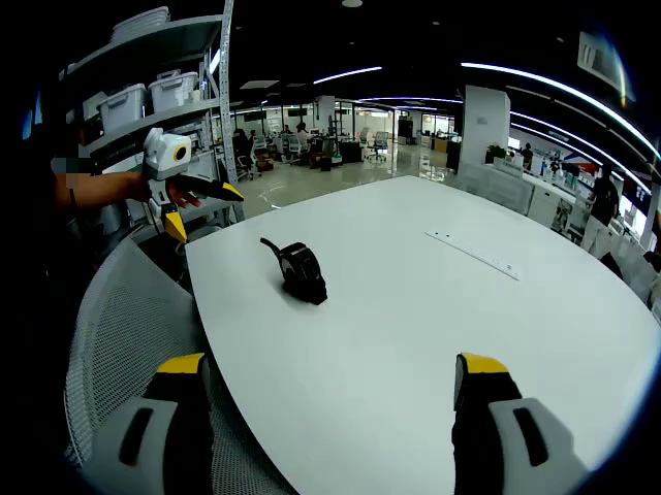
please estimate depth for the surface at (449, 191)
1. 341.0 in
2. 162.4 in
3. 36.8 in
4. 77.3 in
3. 36.8 in
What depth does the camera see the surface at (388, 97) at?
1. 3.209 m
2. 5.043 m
2. 5.043 m
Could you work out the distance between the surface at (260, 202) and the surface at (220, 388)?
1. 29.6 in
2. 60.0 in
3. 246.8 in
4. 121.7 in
4. 121.7 in
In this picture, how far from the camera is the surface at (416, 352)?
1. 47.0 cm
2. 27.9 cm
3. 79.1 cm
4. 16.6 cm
2. 27.9 cm
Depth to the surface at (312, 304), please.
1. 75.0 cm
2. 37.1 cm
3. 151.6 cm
2. 37.1 cm
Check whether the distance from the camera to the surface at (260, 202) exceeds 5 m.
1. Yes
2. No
2. No
